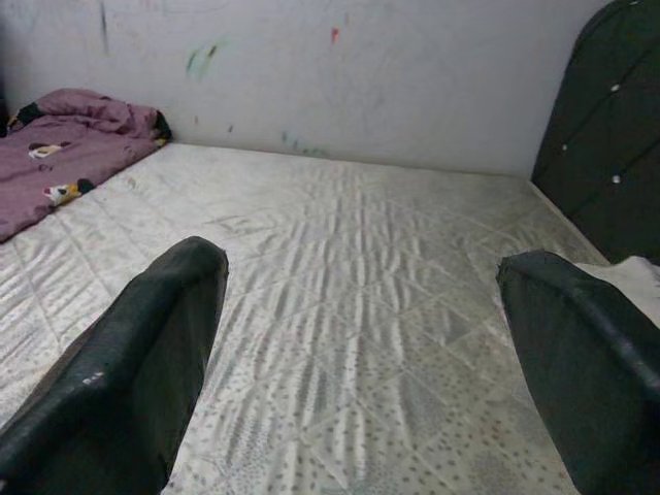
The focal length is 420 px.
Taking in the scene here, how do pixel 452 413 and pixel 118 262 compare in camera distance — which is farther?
pixel 118 262

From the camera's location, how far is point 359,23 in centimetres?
127.5

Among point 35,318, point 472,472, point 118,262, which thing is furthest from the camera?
point 118,262

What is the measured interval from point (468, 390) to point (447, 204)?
66.9 cm

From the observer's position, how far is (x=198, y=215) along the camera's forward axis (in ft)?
3.341

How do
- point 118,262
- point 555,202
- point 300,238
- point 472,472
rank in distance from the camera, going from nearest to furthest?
point 472,472 < point 118,262 < point 300,238 < point 555,202

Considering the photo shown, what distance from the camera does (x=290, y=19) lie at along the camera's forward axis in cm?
128.7

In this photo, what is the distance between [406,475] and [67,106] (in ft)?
4.930

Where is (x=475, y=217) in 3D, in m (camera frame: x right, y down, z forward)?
(0.394, -0.068, 1.137)

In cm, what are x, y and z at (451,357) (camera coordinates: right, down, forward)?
(19.5, 18.5, 67.6)

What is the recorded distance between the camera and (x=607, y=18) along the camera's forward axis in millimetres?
1100

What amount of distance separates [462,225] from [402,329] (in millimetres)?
469

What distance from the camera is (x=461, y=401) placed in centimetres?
60.0

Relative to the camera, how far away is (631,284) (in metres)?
0.634

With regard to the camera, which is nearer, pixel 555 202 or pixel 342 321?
pixel 342 321

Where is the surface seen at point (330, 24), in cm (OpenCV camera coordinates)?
(0.1, -66.7, 128.4)

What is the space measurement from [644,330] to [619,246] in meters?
1.066

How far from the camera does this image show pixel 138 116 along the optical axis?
1359 millimetres

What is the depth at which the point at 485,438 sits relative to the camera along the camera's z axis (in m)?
0.551

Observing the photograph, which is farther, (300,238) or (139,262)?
(300,238)

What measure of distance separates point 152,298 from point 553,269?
77 millimetres

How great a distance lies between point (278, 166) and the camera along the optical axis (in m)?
1.349

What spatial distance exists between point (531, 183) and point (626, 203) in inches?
17.62
